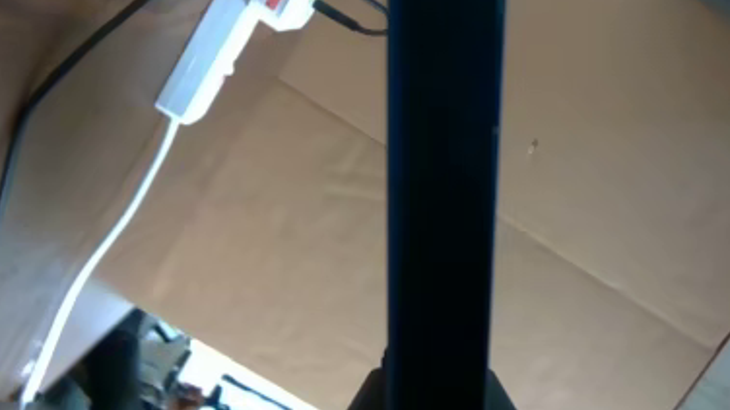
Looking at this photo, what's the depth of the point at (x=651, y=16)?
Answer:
830 millimetres
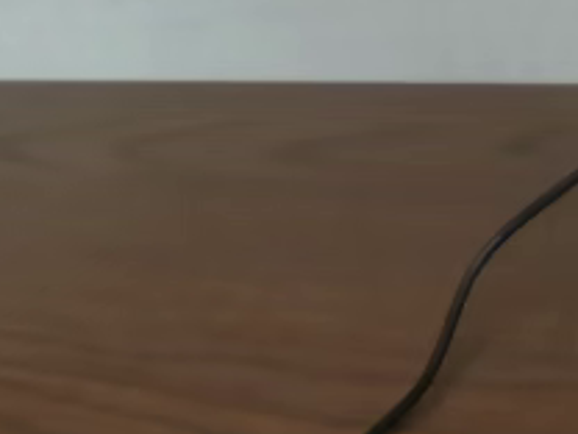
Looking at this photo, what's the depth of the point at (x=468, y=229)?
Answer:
448 millimetres
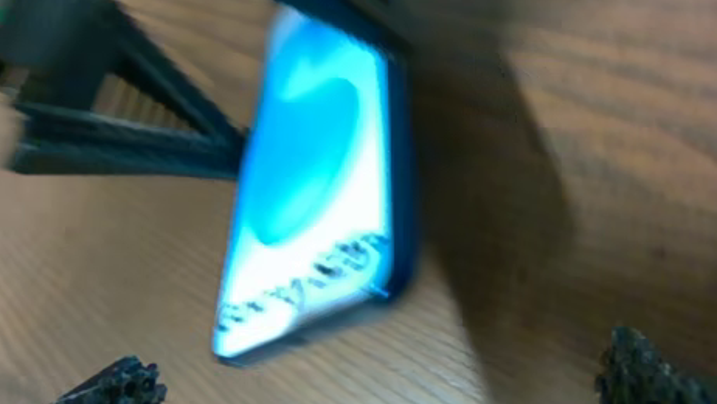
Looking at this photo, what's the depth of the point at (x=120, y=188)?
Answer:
271 millimetres
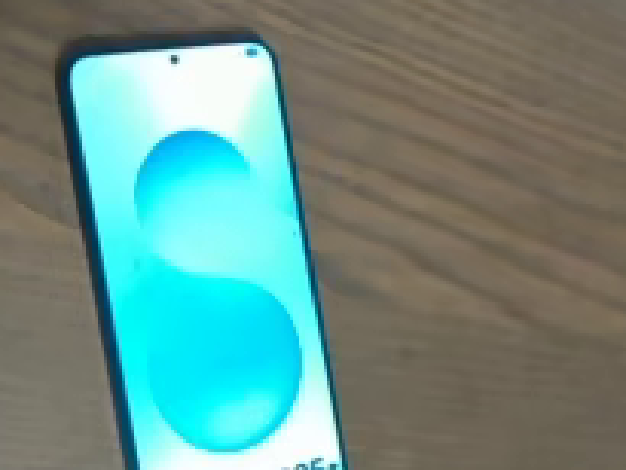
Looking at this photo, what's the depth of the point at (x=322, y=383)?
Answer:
331 millimetres
